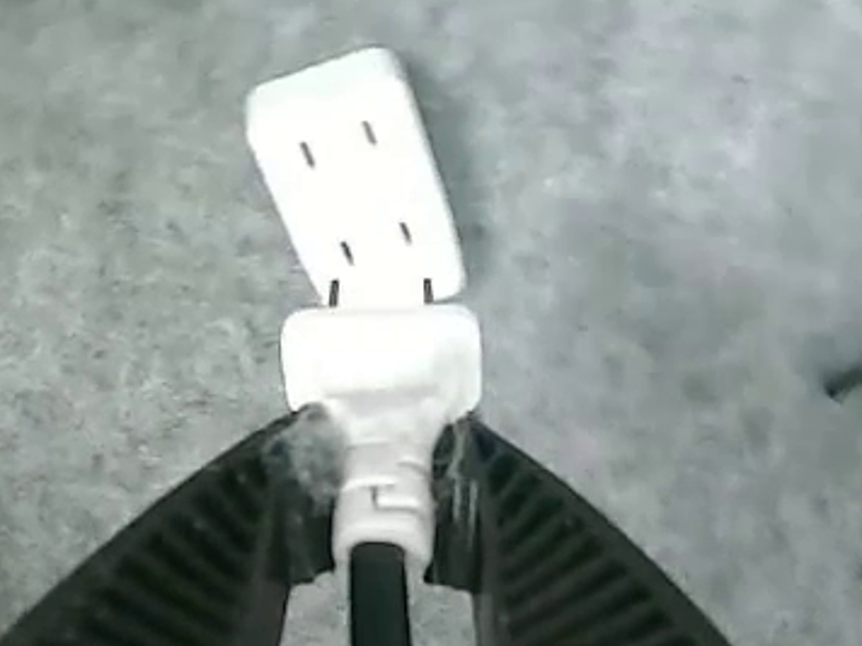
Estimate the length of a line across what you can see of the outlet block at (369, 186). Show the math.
Real size ≈ 3.1 cm
Edge pixels: (280, 216), (433, 165)
Size in the image = √((433 - 280)² + (216 - 165)²) = 161 px
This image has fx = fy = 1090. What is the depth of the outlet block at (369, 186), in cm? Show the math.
Depth = focal length · real size / size in the image = 1090 · 3.1 / 161 = 21.0 cm
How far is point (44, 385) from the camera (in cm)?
23.9
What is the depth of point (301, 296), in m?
0.237
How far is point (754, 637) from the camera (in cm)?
28.1
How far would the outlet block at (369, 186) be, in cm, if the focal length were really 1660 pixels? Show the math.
Depth = focal length · real size / size in the image = 1660 · 3.1 / 161 = 32.0 cm
